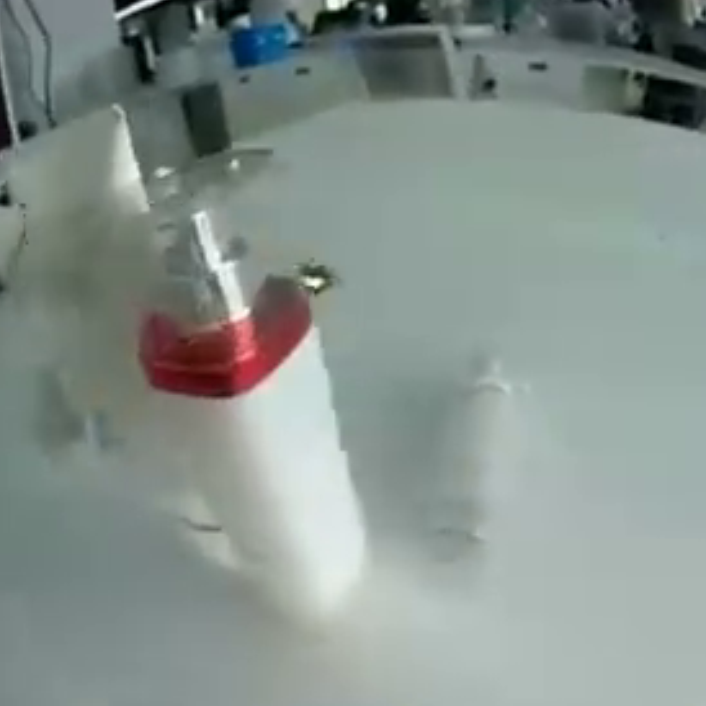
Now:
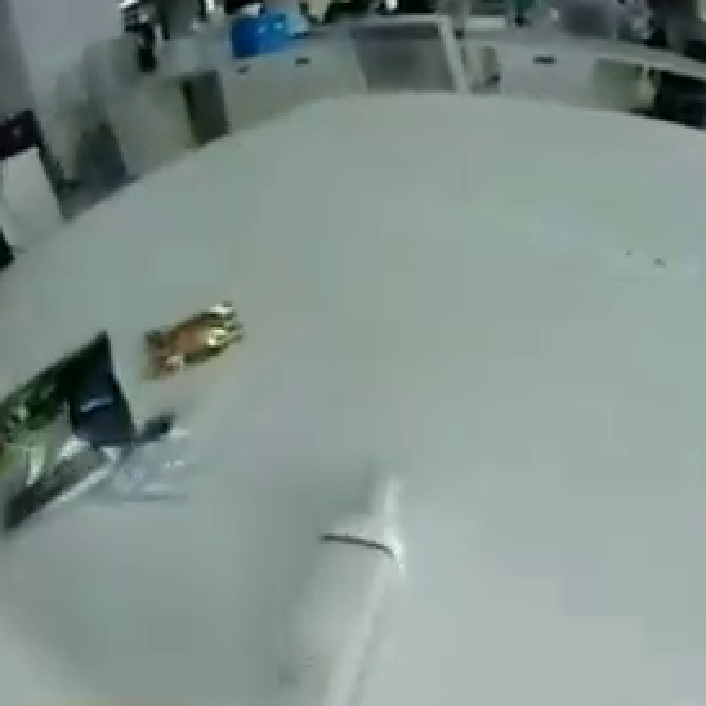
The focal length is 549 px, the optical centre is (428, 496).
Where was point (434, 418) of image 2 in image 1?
[508, 334]
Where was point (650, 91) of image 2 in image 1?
[637, 94]
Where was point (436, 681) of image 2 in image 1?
[544, 493]
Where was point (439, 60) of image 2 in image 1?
[438, 68]
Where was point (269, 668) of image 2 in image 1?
[411, 494]
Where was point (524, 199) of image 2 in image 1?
[546, 187]
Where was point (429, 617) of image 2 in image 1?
[530, 453]
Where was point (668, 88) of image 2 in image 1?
[655, 92]
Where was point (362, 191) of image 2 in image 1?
[405, 181]
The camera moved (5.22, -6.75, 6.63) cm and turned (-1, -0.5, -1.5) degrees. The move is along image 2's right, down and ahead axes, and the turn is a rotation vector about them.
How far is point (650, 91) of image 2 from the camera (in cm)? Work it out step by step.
In image 1: (637, 94)
Lens distortion: too large to triangulate
Estimated depth: about 246.5 cm
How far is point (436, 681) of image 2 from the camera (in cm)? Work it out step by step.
In image 1: (544, 493)
Lens distortion: too large to triangulate
Estimated depth: about 18.0 cm
